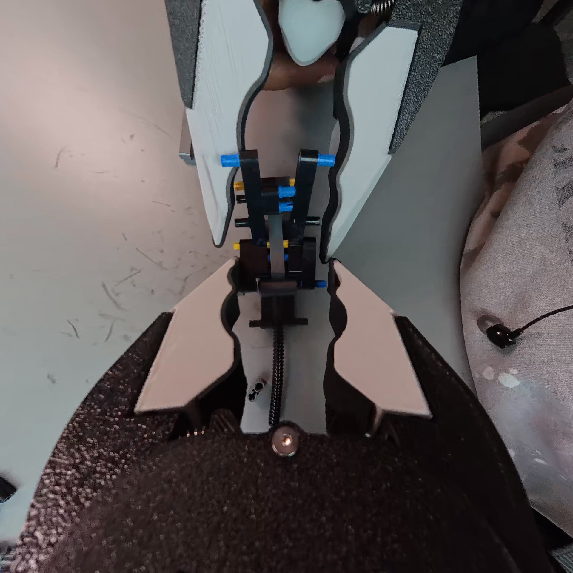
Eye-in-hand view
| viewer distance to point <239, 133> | 103 millimetres |
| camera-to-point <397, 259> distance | 183 millimetres |
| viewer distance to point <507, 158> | 184 millimetres |
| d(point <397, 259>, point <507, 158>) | 114 millimetres |
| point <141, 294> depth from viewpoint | 172 millimetres |
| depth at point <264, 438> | 53 millimetres |
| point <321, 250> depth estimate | 142 millimetres |
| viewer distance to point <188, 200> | 178 millimetres |
